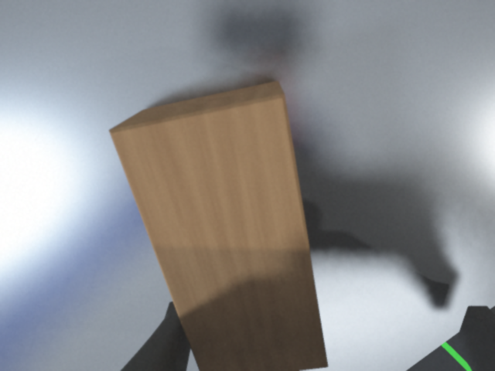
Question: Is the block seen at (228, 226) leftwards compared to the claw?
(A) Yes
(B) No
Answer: A

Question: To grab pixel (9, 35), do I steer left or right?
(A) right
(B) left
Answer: B

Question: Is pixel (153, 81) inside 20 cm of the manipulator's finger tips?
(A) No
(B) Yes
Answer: B

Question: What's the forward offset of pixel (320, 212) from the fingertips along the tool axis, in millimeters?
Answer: 9 mm

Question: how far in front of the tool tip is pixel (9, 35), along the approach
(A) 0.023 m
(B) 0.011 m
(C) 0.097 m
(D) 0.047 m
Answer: B

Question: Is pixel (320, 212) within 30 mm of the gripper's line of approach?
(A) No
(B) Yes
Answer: A

